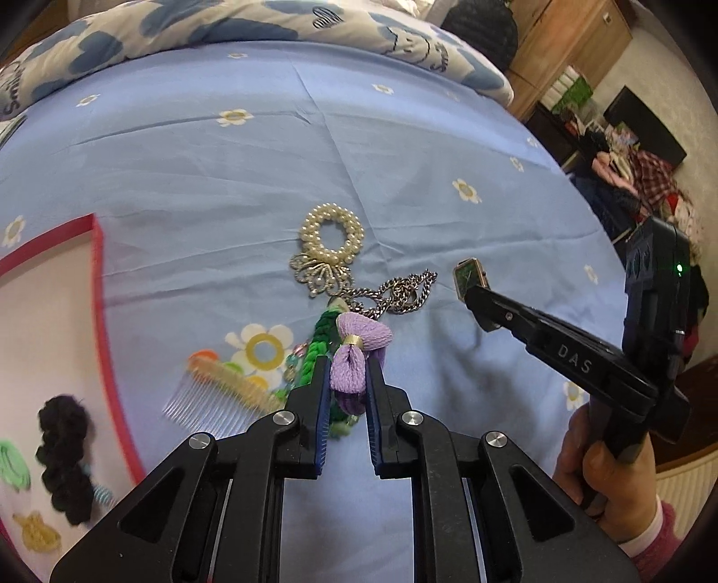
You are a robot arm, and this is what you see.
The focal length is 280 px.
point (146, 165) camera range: 210 mm
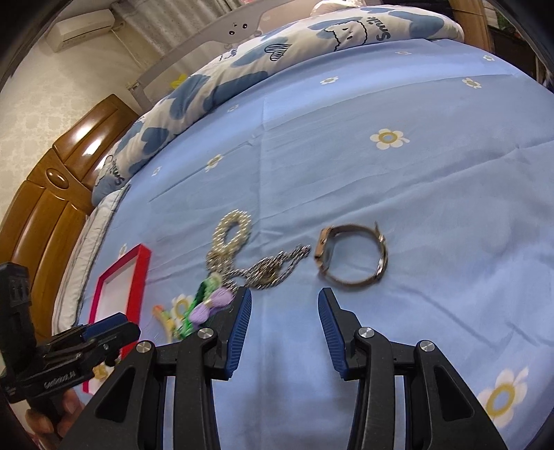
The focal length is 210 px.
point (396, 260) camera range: 154 mm
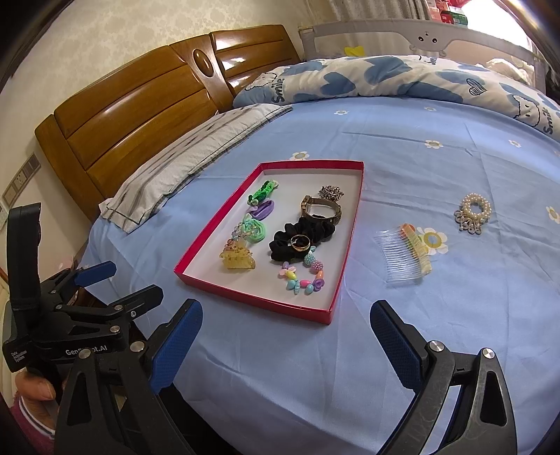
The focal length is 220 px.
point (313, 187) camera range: 365 mm
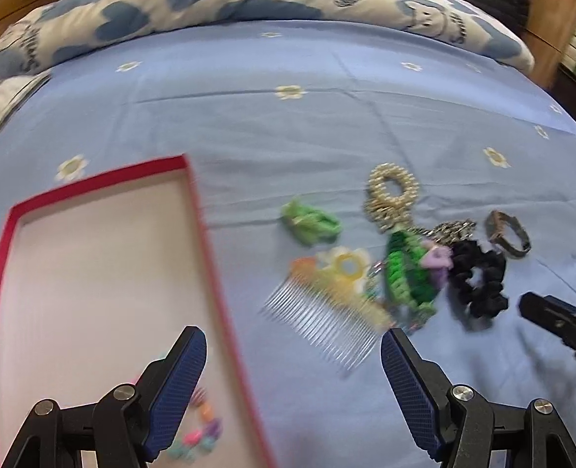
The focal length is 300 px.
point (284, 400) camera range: 170 mm
